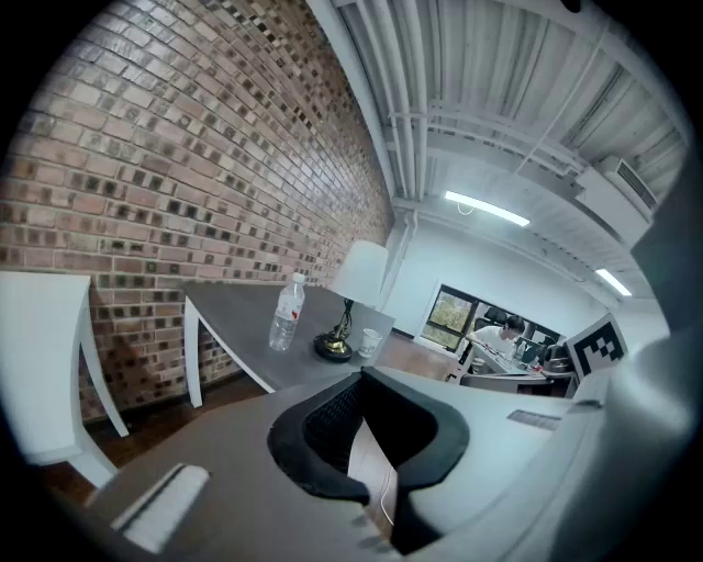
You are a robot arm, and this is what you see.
[INFO] the surface at (434, 345) depth: 3.11m
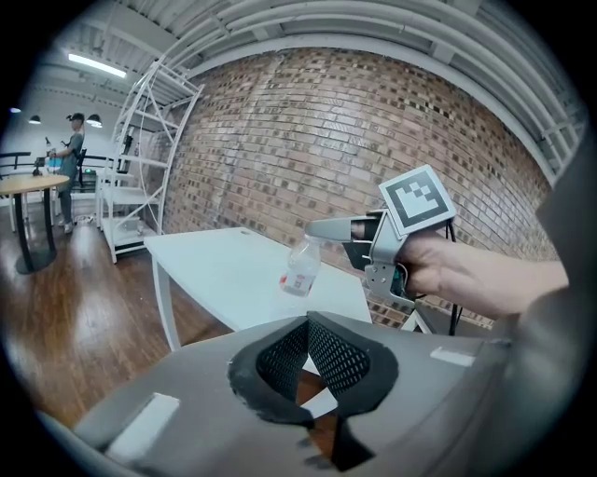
[INFO] the surface at (242, 301) depth: 0.32m
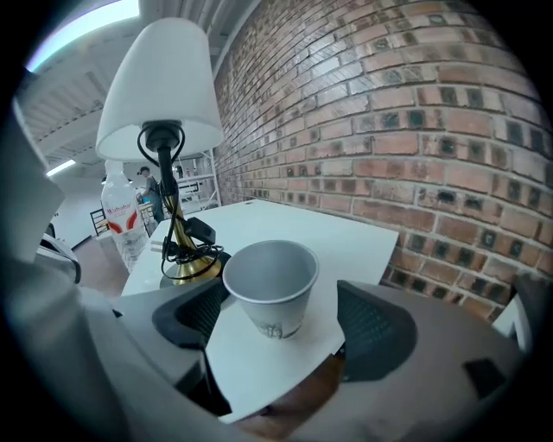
[INFO] the surface at (257, 304) depth: 0.07m
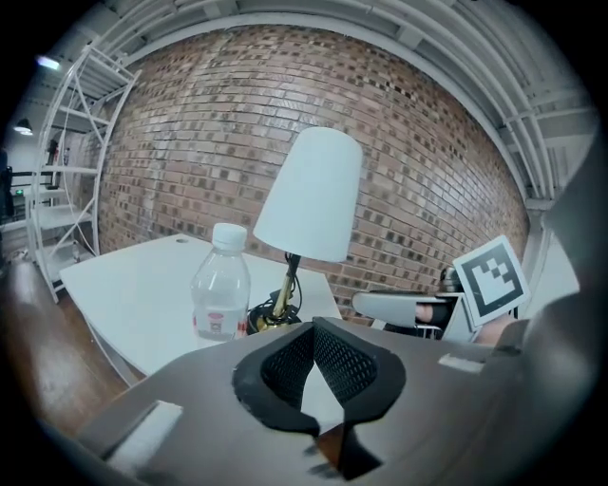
[INFO] the surface at (278, 117) depth: 0.54m
